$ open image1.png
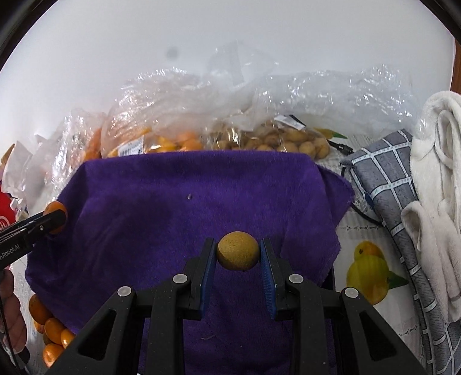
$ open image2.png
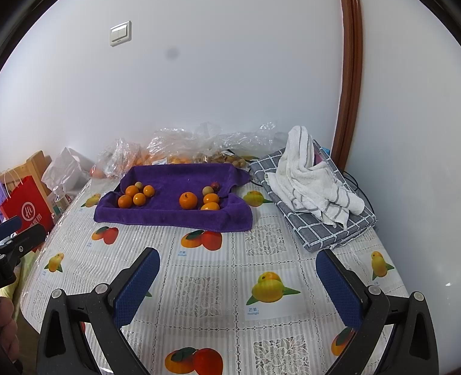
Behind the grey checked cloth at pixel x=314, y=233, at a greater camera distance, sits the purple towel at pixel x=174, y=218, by 5.6 cm.
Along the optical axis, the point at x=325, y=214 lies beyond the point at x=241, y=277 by 6.1 cm.
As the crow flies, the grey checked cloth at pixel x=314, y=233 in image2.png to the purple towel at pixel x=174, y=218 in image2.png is 28.9 cm.
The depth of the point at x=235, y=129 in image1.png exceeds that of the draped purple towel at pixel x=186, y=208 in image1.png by 3.3 cm.
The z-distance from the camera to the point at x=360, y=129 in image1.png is 19.9 cm.
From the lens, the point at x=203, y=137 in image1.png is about 23.5 cm away.
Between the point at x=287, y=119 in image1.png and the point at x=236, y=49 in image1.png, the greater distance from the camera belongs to the point at x=287, y=119 in image1.png.
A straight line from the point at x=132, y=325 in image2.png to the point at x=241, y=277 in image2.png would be 20.6 cm long.
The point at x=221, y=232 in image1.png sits 16.4 cm from the camera.
